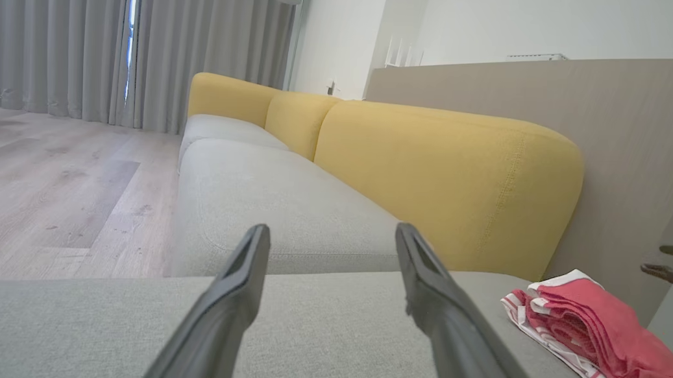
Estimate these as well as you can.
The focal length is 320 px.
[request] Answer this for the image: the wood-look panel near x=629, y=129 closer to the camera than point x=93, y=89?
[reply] Yep.
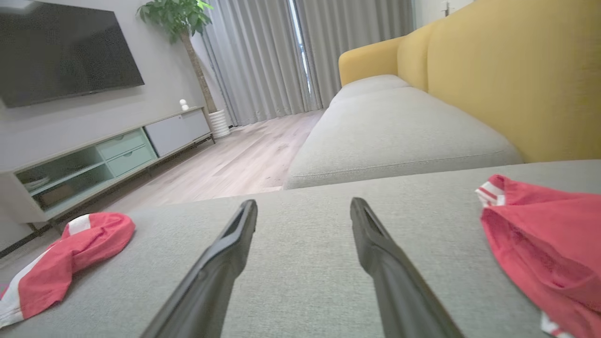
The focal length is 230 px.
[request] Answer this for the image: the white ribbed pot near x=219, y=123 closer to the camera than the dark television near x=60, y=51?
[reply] Nope.
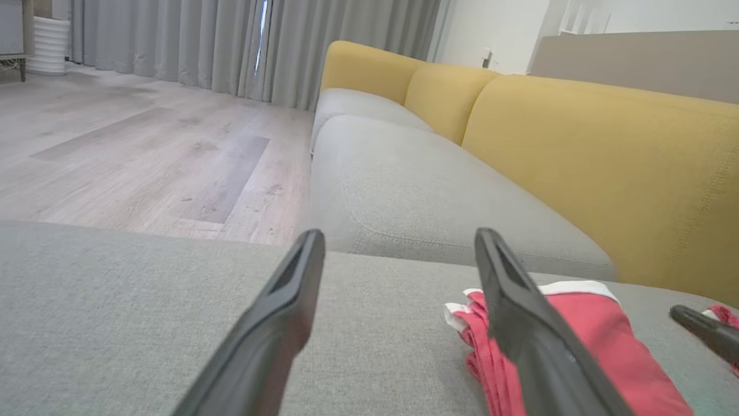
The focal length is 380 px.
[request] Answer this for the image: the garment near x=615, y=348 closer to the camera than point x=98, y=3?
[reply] Yep.
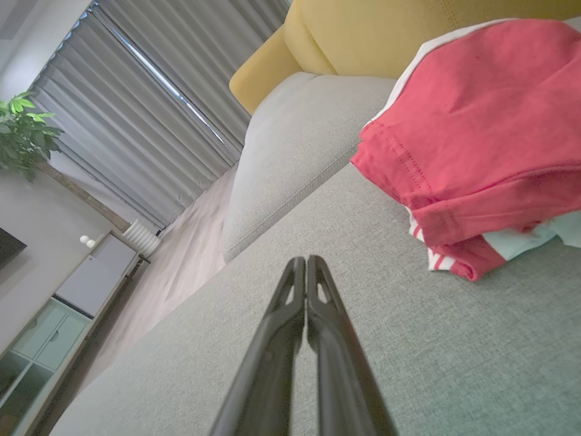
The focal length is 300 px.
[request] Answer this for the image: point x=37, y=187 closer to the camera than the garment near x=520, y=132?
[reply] Nope.
